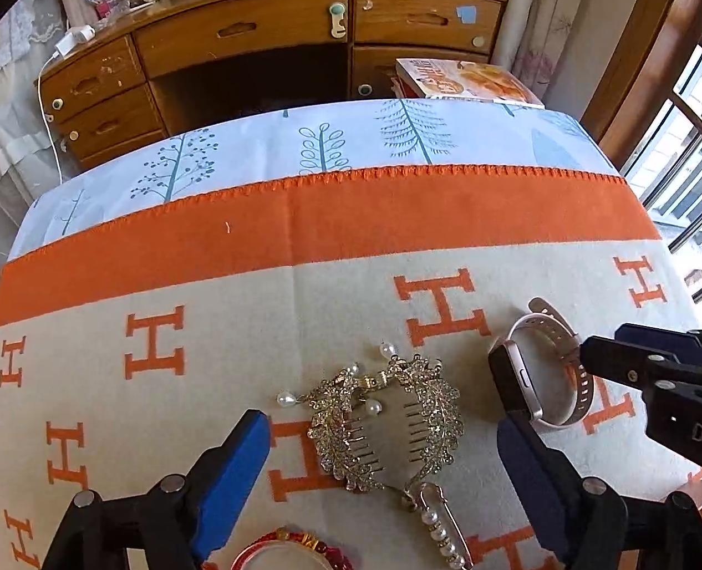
When the point at (179, 77) and the point at (303, 182) are compared by distance to the camera, the closer is the point at (303, 182).
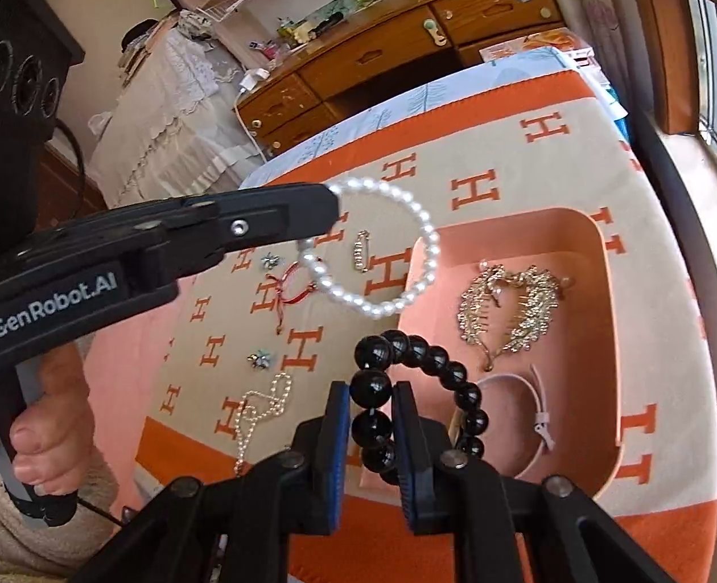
When the point at (598, 354) and the point at (218, 323) are compared by distance to the camera, the closer is the point at (598, 354).
